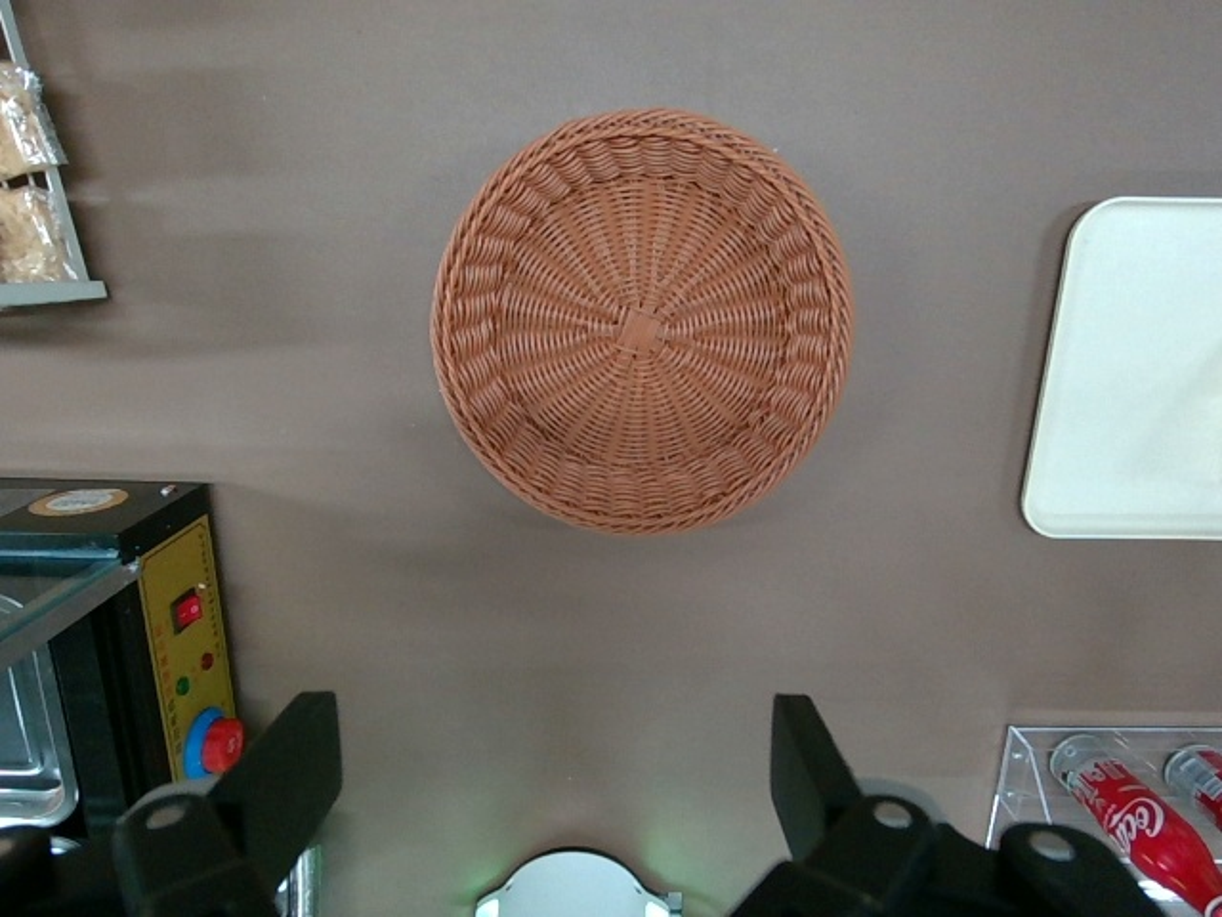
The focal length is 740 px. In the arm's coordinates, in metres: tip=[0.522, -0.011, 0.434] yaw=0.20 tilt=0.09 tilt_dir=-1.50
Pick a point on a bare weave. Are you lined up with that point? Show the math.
Bare weave: pixel (644, 318)
Where the gripper would land: (603, 398)
Error right in the picture ≈ 0.032 m
Error up in the picture ≈ 0.061 m
Picture right, in the arm's axes = (cos(yaw), sin(yaw)) = (cos(0.20), sin(0.20)) = (0.980, 0.199)
Picture up, in the arm's axes = (-sin(yaw), cos(yaw)) = (-0.199, 0.980)
Move = error right × picture right + error up × picture up = 0.032 × (0.980, 0.199) + 0.061 × (-0.199, 0.980) = (0.019, 0.066) m
Goal = tip + move = (0.522, -0.011) + (0.019, 0.066) = (0.541, 0.055) m
Length of the move = √(0.019² + 0.066²) = 0.069 m
Lined up (within 0.02 m)? 0.069 ≥ 0.02, so no
